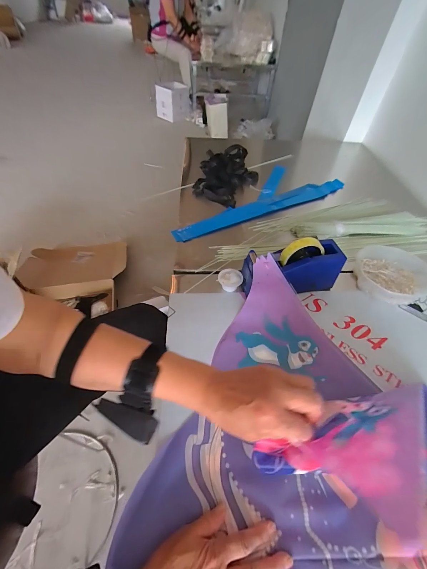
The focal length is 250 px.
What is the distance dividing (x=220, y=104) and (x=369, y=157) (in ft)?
4.635

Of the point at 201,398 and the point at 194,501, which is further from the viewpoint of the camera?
the point at 194,501

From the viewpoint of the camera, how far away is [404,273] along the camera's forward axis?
0.599 metres

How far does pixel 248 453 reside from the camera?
0.376m

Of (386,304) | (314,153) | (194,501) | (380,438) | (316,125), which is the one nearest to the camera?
(380,438)

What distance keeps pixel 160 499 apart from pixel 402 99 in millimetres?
1412

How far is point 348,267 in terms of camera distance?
2.142ft

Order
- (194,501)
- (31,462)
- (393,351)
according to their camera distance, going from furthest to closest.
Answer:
(393,351) → (31,462) → (194,501)

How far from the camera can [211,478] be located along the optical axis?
355 mm

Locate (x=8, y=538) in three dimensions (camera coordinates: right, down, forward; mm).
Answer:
(-261, 324, 324)

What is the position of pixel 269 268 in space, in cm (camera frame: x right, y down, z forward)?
(11.1, -3.1, 51.0)

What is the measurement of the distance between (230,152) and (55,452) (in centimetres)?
105.9

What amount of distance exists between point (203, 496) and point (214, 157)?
0.859m

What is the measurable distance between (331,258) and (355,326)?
148mm

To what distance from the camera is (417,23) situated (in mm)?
806

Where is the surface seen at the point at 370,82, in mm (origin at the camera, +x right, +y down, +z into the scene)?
(594, -764, 964)

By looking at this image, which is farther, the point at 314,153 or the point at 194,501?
the point at 314,153

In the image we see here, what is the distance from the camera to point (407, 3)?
0.776 metres

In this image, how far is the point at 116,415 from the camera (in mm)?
287

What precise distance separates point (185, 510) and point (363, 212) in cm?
84.1

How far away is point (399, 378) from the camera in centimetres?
45.5

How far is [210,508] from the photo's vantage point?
0.331 m

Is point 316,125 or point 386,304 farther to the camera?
point 316,125
